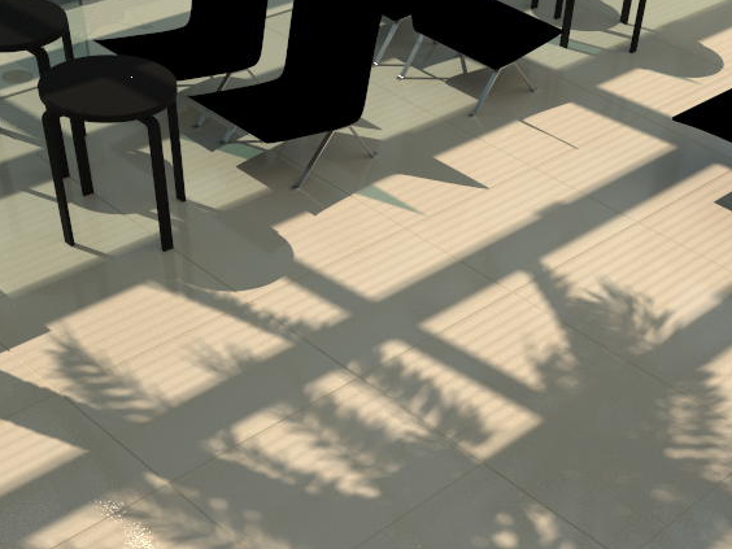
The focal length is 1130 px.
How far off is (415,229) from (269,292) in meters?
1.04

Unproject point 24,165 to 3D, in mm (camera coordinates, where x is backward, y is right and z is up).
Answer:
(-7113, -1978, 591)

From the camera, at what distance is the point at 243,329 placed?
587cm

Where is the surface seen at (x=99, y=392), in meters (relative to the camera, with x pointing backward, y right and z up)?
(-5.41, -1.24, -0.55)

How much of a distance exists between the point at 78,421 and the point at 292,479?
1.04 m

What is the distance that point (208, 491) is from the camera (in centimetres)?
488

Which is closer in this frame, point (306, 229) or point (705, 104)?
point (306, 229)

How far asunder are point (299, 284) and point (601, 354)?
1.64 metres

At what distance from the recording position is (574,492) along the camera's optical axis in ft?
16.2

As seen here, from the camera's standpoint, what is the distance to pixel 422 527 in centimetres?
473

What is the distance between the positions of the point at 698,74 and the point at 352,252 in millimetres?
3558

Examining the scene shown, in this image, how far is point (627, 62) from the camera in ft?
28.7

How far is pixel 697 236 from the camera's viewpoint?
680 centimetres

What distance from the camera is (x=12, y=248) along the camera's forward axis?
20.9 feet

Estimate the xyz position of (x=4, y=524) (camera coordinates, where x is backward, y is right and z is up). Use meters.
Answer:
(-4.68, -1.49, -1.02)

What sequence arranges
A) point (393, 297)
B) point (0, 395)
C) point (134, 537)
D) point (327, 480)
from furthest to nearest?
point (393, 297) > point (0, 395) > point (327, 480) > point (134, 537)

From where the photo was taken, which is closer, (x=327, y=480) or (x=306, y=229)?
(x=327, y=480)

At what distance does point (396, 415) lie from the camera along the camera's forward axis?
5.34 m

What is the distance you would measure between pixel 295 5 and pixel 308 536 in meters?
3.82

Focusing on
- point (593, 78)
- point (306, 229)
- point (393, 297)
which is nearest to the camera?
point (393, 297)

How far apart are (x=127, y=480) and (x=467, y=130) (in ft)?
12.4

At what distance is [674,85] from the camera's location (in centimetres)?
850

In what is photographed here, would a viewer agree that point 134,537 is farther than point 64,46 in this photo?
No
